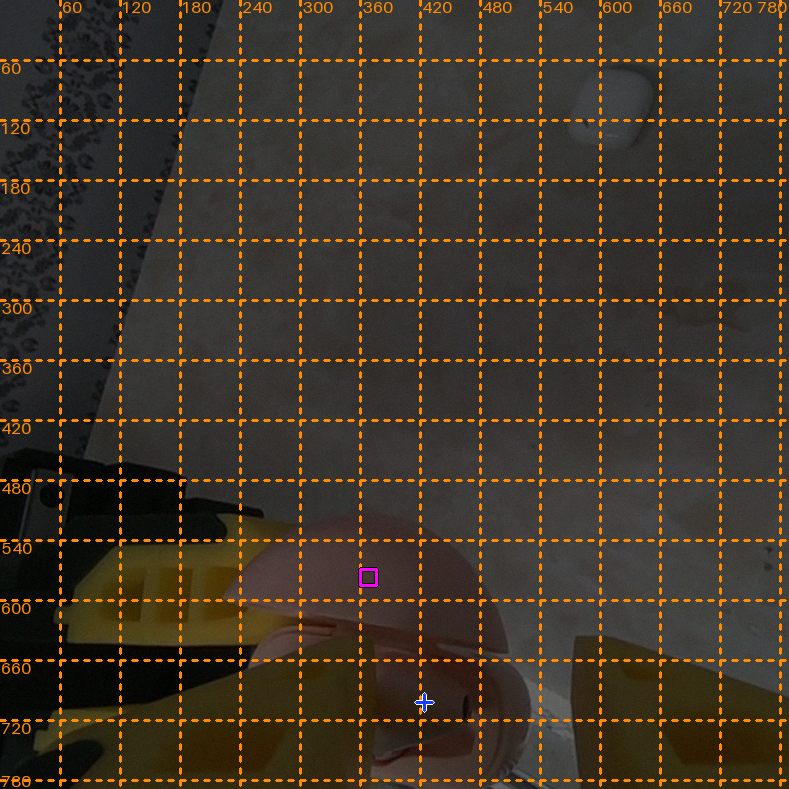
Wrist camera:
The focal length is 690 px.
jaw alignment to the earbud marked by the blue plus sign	Left: 0.8 centimeters; down: 0.9 centimeters.
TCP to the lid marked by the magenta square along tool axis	1.1 centimeters.
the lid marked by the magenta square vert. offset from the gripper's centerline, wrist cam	Up: 0.7 centimeters.
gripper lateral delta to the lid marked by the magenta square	Left: 1.6 centimeters.
